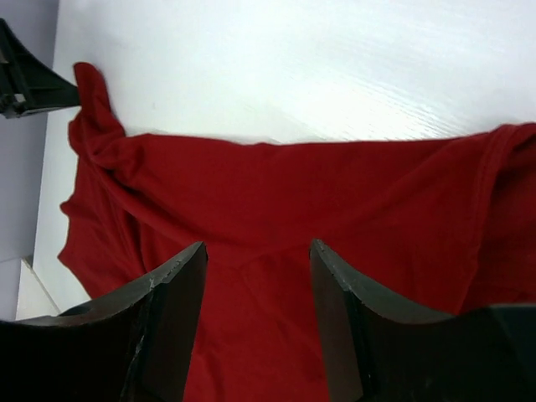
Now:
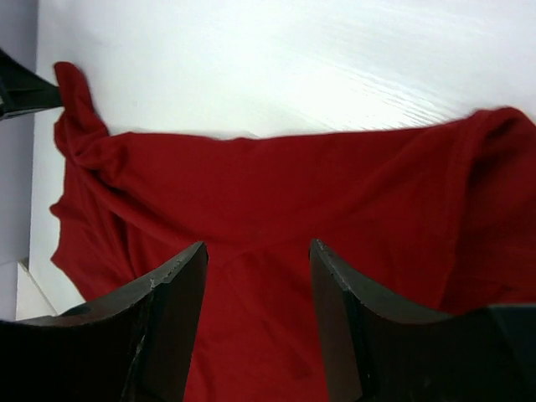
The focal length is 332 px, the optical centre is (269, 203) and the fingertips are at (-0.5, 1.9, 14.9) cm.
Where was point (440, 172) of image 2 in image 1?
[463, 182]
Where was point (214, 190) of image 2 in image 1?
[233, 193]
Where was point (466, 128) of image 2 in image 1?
[494, 141]
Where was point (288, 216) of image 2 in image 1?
[308, 220]
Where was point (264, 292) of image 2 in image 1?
[280, 294]
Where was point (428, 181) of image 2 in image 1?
[451, 190]
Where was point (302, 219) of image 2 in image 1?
[322, 223]
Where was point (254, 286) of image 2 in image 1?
[270, 288]
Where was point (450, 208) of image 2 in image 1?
[474, 216]
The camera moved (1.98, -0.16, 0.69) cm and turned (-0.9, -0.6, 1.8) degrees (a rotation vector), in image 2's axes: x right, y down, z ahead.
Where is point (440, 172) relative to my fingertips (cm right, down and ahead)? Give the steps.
In image 1: (463, 182)
Lens distortion: small
With the camera's turn undone = (463, 182) rotated by (0.9, 0.6, -1.8) degrees = (467, 170)
Parallax in x = 467 - 440 = 27 px
Pixels from centre = 467 - 269 = 198 px
Depth = (focal length · move right - pixels from centre · move ahead) / parallax = (332 · 1.98 - 198 · 0.69) / 27 = (657.36 - 136.62) / 27 = 520.74 / 27 = 19.3 cm
Right of the camera = (x - centre x) · depth / focal length = (440 - 269) · 19.3 / 332 = 9.9 cm
Down from the camera = (y - centre y) · depth / focal length = (172 - 203) · 19.3 / 332 = -1.8 cm
From the fingertips = (right, down, depth) - fingertips = (9.9, -1.8, 19.3) - (-0.5, 1.9, 14.9) = (10.4, -3.7, 4.4) cm
Between the fingers? no
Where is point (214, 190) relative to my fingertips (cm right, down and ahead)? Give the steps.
In image 1: (233, 193)
Lens distortion: small
With the camera's turn undone = (233, 193) rotated by (0.9, 0.6, -1.8) degrees = (236, 189)
Parallax in x = 236 - 214 = 22 px
Pixels from centre = 236 - 269 = -33 px
Depth = (focal length · move right - pixels from centre · move ahead) / parallax = (332 · 1.98 - (-33) · 0.69) / 22 = (657.36 - (-22.77)) / 22 = 680.13 / 22 = 30.9 cm
Right of the camera = (x - centre x) · depth / focal length = (214 - 269) · 30.9 / 332 = -5.1 cm
Down from the camera = (y - centre y) · depth / focal length = (190 - 203) · 30.9 / 332 = -1.2 cm
From the fingertips = (right, down, depth) - fingertips = (-5.1, -1.2, 30.9) - (-0.5, 1.9, 14.9) = (-4.6, -3.1, 16.0) cm
Between the fingers? no
